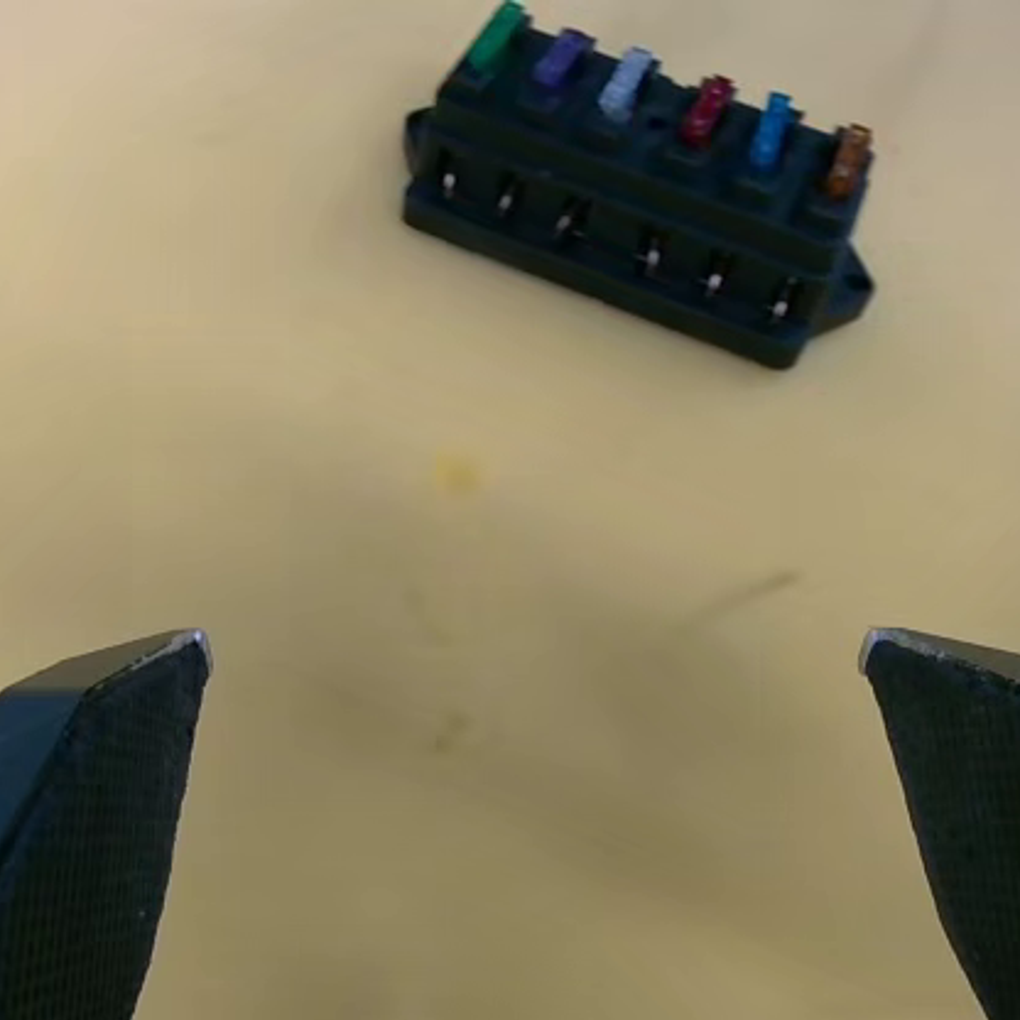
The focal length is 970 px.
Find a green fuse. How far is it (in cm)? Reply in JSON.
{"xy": [486, 50], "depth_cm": 19.8}
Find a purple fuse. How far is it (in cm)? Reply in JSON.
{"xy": [570, 47], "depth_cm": 19.8}
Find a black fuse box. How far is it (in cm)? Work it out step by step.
Pixel: (562, 160)
Opposite edges: (437, 98), (861, 264)
Size in pixels = √((861 - 437)² + (264 - 98)²) = 455 px
Real size ≈ 9.7 cm
Depth = focal length · real size / size in pixels = 970 · 9.7 / 455 = 20.7 cm
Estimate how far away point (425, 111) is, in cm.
22.0
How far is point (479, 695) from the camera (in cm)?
16.1
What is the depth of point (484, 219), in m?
0.21
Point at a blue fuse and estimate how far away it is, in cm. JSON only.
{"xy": [619, 99], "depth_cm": 19.2}
